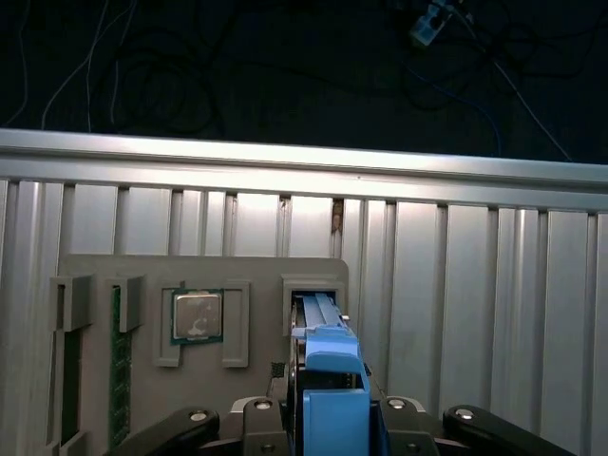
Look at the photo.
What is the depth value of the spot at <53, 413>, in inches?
Around 11 inches
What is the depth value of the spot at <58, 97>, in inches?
Around 44 inches
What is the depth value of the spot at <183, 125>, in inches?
Around 44 inches
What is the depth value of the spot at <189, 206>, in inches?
Around 11 inches
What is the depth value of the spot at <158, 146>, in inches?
Around 11 inches
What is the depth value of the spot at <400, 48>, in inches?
Around 44 inches
